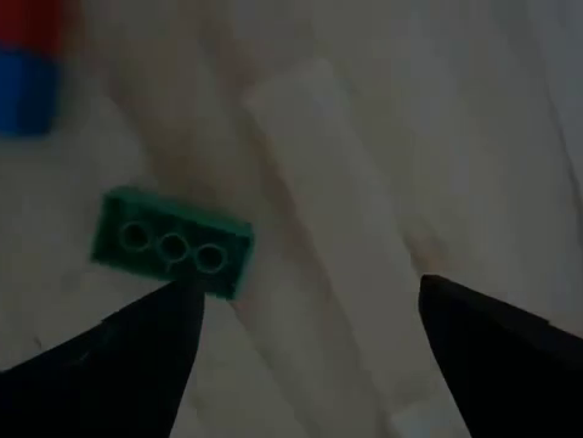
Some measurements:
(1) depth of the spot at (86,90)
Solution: 16.6 cm.
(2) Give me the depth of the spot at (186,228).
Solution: 16.4 cm.
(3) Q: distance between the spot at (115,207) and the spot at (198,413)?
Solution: 12.1 cm.
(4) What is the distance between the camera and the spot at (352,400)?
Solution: 21.8 cm.
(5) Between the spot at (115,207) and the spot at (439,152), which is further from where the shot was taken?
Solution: The spot at (439,152).
